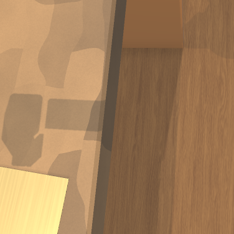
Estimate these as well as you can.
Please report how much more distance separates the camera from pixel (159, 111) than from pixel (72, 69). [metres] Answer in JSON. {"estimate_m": 0.78}
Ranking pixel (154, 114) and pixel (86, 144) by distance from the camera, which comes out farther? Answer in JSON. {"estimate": "pixel (154, 114)"}
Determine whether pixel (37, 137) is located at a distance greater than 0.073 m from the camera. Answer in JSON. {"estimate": true}
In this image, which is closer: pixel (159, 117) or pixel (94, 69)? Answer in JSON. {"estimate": "pixel (94, 69)"}
